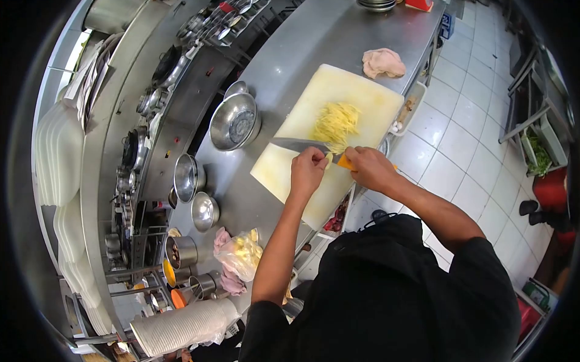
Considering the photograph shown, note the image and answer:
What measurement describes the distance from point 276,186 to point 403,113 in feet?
3.289

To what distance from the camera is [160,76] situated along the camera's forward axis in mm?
1329

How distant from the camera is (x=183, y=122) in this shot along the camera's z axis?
1.551 m

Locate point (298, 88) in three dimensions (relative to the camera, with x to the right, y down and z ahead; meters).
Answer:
(0.031, -0.341, 0.628)

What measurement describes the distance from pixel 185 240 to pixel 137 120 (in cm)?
229.3

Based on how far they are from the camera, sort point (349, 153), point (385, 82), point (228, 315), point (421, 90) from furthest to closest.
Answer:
point (421, 90)
point (228, 315)
point (385, 82)
point (349, 153)

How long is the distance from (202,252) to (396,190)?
2.821 ft

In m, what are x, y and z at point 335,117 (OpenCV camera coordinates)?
(0.125, -0.175, 0.486)

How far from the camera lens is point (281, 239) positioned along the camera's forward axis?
0.369m

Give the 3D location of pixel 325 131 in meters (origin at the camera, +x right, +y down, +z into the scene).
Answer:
(0.102, -0.141, 0.516)

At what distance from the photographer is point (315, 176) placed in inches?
16.02

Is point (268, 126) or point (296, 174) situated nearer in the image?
point (296, 174)

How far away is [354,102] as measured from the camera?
48.2 centimetres

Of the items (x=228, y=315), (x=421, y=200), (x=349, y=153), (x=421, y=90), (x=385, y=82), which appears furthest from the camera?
(x=421, y=90)

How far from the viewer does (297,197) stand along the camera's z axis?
0.394m

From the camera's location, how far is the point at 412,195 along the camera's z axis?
30.3 centimetres

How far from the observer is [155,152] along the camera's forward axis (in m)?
1.485

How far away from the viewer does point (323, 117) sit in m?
0.520

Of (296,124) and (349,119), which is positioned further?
(296,124)

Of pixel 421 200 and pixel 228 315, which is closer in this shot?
pixel 421 200

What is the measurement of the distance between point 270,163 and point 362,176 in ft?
1.028

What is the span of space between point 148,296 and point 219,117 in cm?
155.3

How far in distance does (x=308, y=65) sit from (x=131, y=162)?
2.005 metres
